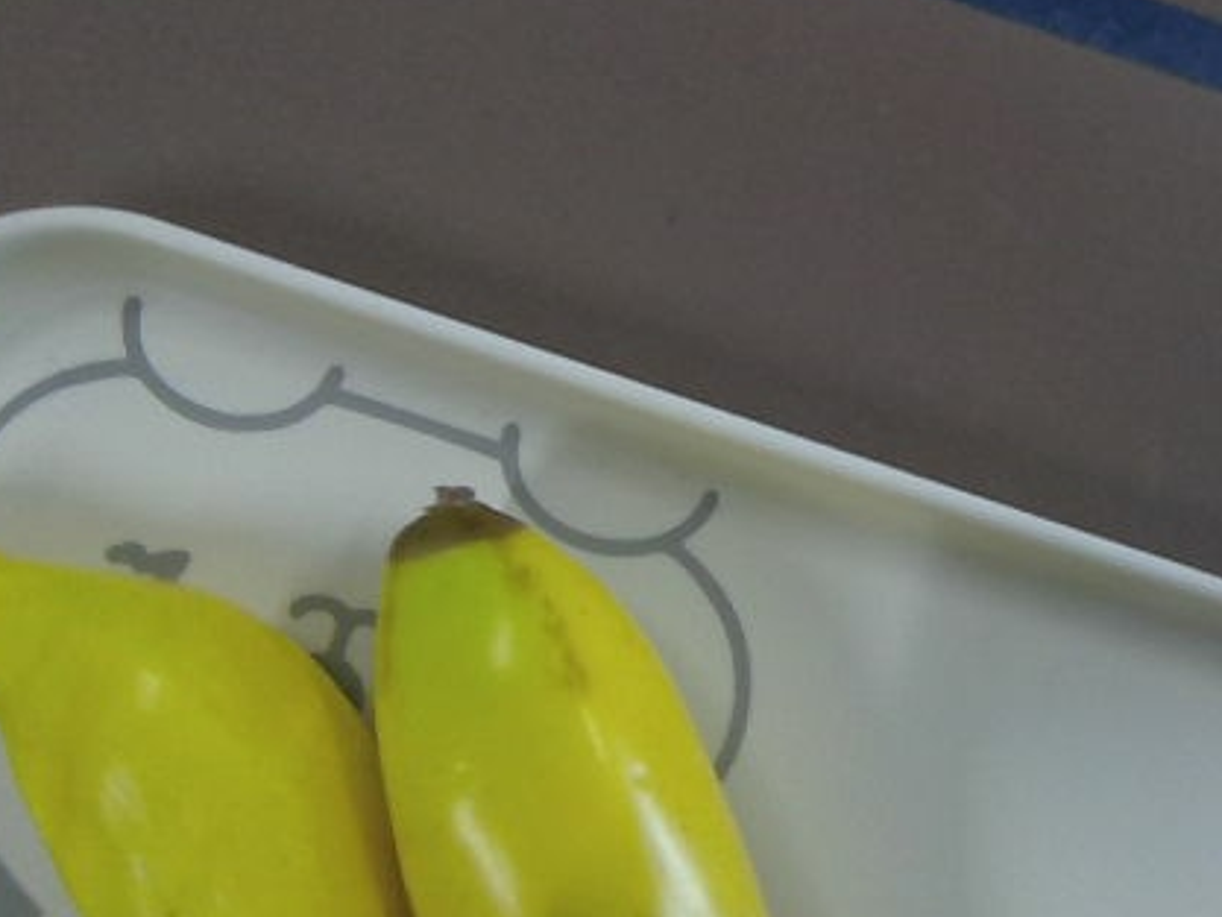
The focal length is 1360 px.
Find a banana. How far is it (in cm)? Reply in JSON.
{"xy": [564, 830], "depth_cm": 15.5}
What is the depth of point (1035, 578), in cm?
19.0
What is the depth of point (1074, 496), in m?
0.194
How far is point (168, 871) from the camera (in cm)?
15.6
